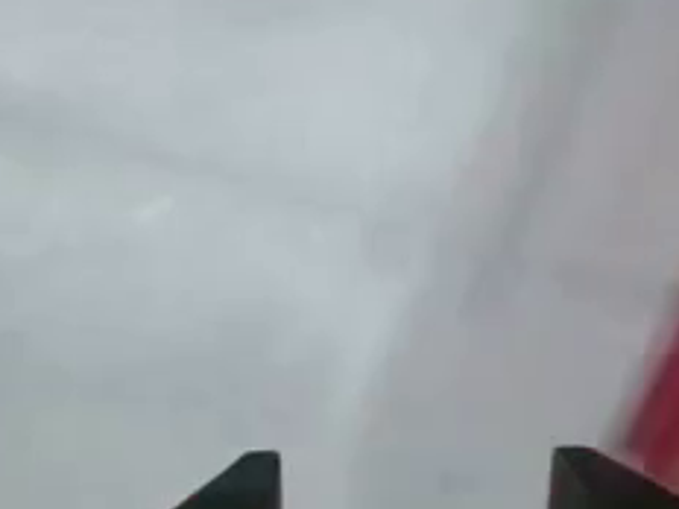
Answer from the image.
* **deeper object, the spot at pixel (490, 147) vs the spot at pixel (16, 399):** the spot at pixel (16, 399)
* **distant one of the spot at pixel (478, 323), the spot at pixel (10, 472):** the spot at pixel (10, 472)
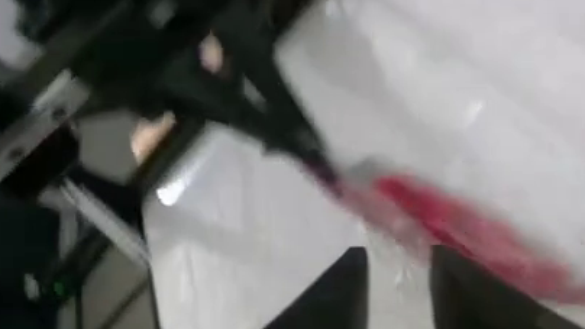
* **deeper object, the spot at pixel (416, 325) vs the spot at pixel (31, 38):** the spot at pixel (416, 325)
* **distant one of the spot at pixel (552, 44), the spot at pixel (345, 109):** the spot at pixel (345, 109)
